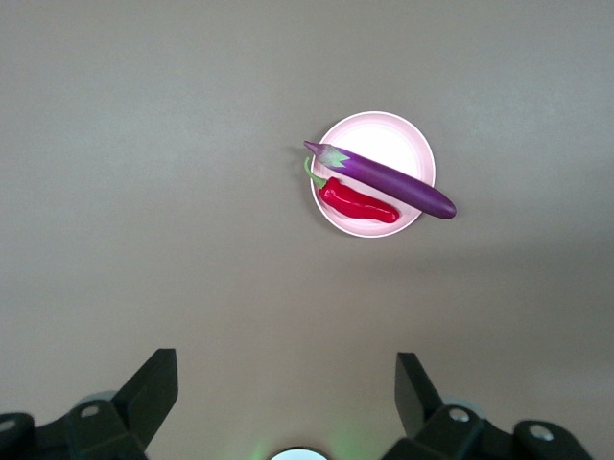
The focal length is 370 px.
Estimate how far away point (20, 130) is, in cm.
59.2
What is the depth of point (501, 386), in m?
0.689
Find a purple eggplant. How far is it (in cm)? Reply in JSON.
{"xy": [343, 162], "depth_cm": 55.4}
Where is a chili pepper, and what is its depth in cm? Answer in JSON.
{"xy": [355, 205], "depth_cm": 58.1}
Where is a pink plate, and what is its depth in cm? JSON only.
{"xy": [380, 136], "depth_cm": 59.6}
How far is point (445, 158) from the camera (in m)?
0.613
